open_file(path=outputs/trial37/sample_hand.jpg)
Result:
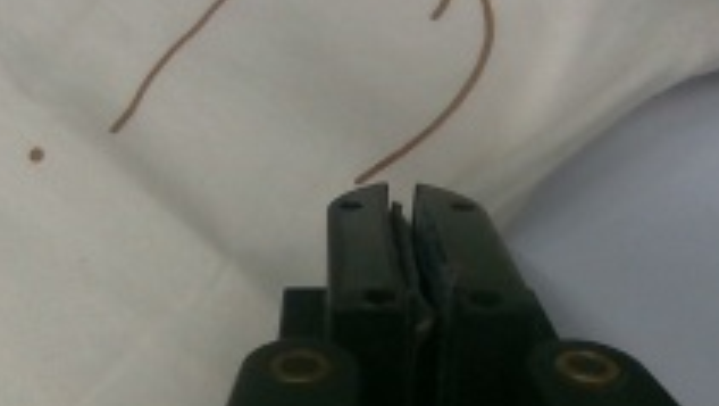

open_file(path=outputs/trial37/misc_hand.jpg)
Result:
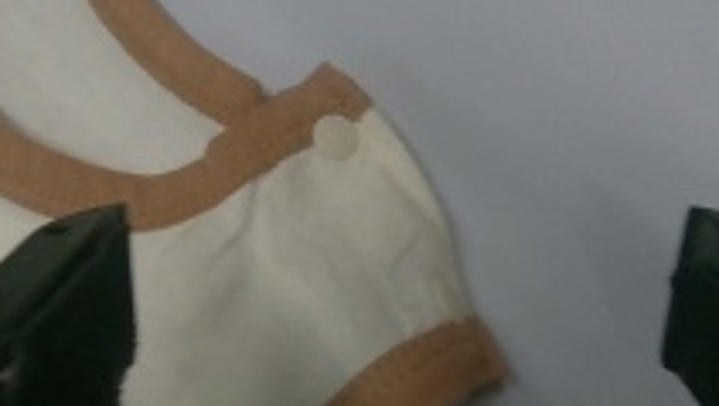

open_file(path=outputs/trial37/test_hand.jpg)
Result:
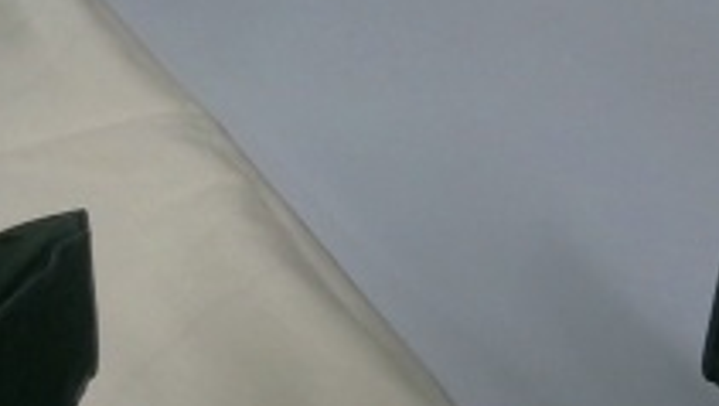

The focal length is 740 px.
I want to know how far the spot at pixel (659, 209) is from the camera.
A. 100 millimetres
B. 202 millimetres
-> B.
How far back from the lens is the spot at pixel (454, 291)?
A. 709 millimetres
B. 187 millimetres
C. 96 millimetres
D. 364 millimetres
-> B.
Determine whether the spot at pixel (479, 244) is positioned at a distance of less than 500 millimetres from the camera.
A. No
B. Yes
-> B.
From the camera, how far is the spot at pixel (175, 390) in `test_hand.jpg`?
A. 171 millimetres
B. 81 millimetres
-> A.
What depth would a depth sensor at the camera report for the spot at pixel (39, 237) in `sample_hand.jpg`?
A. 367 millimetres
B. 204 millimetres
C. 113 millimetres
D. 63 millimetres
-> C.
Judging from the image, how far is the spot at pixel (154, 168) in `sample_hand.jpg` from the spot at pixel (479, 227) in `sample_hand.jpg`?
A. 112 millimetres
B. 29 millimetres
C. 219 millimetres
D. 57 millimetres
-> D.
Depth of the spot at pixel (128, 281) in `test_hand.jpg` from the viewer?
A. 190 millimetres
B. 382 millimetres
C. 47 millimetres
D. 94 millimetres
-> A.
